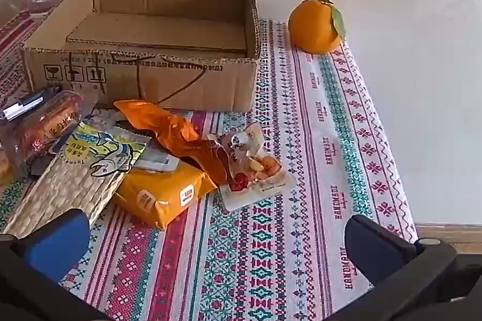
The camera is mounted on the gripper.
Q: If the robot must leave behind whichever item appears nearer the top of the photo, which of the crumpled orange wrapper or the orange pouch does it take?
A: The orange pouch
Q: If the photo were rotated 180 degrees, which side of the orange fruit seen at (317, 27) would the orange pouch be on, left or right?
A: Right
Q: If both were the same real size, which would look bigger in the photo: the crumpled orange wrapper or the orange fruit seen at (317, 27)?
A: The crumpled orange wrapper
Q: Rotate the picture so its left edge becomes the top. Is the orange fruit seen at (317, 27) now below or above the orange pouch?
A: Below
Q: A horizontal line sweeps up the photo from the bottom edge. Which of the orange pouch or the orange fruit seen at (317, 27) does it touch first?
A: The orange pouch
